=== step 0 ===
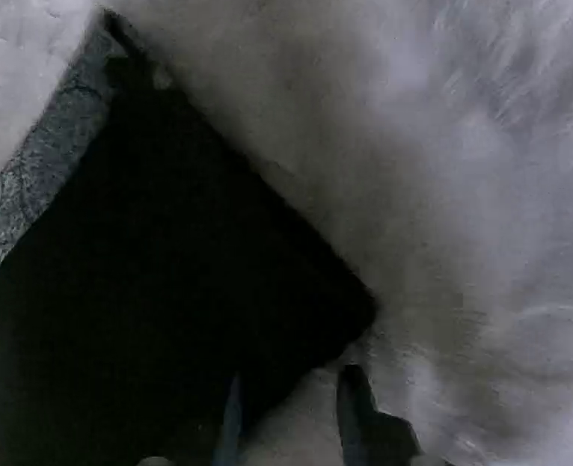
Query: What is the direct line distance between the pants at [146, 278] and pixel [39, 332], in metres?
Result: 0.062
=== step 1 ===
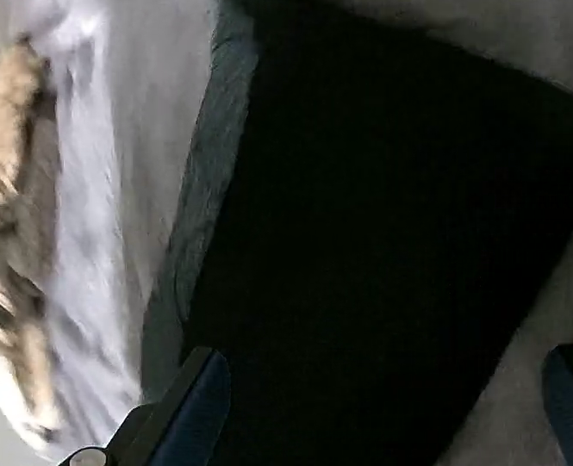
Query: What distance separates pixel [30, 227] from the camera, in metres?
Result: 0.682
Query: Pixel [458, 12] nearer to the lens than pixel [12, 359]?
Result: Yes.
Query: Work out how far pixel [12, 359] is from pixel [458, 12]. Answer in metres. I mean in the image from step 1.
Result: 0.937
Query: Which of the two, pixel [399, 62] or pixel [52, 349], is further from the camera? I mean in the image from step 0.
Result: pixel [52, 349]
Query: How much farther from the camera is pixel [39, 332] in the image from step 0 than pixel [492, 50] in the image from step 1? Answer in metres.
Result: 0.058
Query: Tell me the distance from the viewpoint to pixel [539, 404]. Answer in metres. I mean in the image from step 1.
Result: 0.104
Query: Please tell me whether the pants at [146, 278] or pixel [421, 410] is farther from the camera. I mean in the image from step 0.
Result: pants at [146, 278]
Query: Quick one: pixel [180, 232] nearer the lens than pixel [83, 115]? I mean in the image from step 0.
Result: Yes.
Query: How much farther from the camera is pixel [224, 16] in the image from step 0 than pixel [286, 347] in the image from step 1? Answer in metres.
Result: 0.021
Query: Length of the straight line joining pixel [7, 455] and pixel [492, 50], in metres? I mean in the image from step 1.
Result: 2.171
